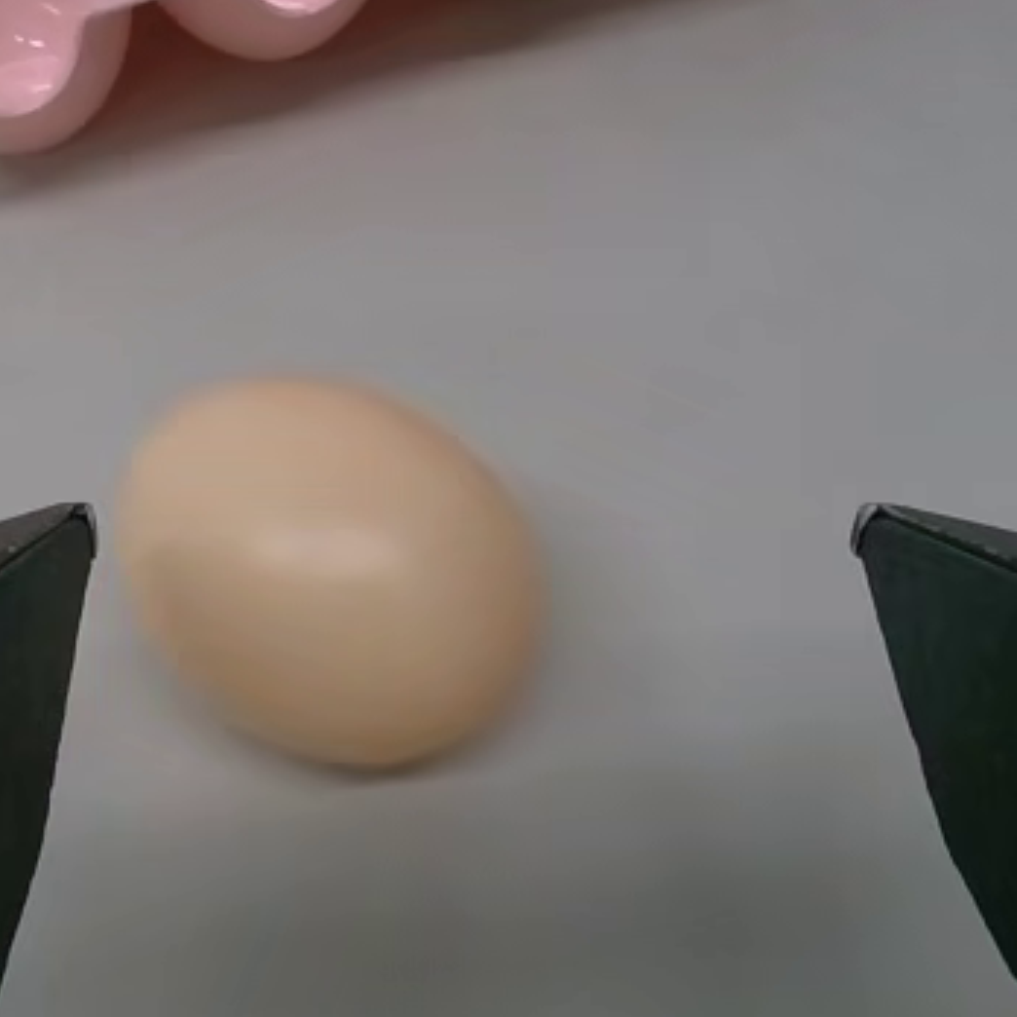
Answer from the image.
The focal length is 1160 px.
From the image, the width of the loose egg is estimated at 4.9 cm.
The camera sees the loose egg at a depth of 11.7 cm.
